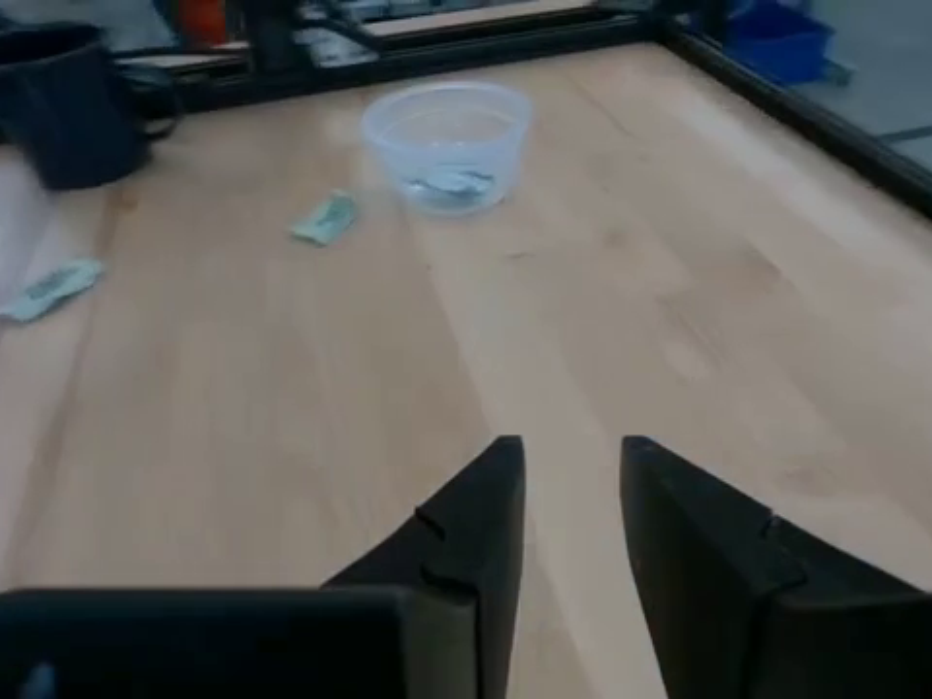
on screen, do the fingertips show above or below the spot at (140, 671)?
above
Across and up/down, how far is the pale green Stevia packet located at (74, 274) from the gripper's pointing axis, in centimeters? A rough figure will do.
left by 27 cm and down by 3 cm
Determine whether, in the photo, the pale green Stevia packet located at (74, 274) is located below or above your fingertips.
above
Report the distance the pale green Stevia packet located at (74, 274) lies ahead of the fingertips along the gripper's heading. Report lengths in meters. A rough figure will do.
0.27 m
